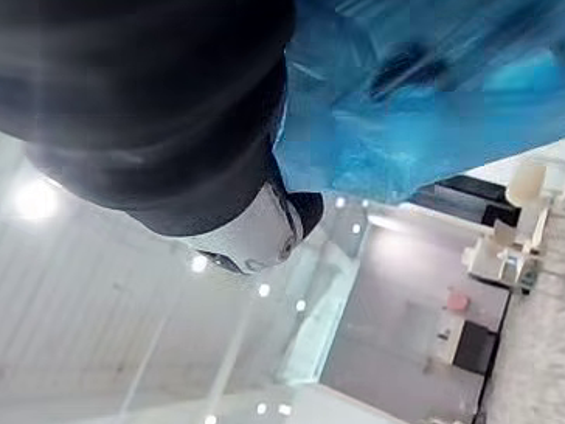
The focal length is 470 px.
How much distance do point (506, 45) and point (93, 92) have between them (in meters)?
0.161

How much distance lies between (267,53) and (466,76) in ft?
0.349

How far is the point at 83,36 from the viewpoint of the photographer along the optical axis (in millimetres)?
98

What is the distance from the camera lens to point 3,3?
0.092 m

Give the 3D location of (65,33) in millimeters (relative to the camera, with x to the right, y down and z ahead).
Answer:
(-43, -36, 98)

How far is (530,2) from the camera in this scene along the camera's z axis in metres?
0.175

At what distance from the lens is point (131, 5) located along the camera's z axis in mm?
89

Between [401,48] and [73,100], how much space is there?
0.394ft

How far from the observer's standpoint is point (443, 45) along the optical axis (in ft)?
0.590

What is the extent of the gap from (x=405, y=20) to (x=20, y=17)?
0.409 ft

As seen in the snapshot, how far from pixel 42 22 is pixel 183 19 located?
0.026 m

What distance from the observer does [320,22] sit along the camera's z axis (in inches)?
6.40

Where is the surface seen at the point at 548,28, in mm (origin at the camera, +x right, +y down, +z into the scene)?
(110, -76, 184)

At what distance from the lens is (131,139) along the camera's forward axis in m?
0.150

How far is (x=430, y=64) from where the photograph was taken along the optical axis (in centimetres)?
18.9

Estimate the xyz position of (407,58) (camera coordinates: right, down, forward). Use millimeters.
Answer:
(51, -63, 186)

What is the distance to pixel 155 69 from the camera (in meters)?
0.113
